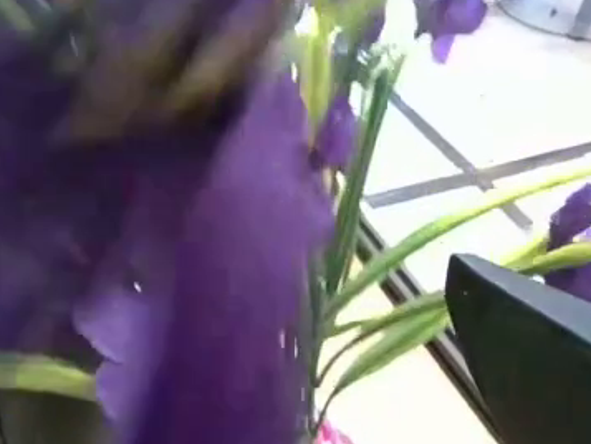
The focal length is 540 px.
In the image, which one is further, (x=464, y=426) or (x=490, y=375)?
(x=464, y=426)

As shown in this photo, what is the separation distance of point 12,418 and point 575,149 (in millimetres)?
2324

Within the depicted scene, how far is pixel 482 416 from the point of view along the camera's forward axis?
0.365 meters

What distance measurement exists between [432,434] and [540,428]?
0.291 meters

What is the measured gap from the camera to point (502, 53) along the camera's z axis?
261.1 cm

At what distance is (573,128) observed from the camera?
219.1 cm

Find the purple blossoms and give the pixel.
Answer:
(139, 146)

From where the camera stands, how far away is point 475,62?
2.530 meters

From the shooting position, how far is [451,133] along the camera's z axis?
2.057 metres

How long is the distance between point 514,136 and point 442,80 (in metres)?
0.443

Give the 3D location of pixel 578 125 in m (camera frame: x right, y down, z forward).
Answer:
(1.129, -0.392, 2.215)

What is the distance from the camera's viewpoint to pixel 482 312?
97 mm

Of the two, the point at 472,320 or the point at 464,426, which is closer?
the point at 472,320

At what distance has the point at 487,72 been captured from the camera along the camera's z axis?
97.27 inches

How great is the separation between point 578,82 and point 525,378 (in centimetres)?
278.9

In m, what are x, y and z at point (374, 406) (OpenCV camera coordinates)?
(0.050, 0.119, 0.361)

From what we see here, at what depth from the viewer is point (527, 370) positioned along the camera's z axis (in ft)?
0.284
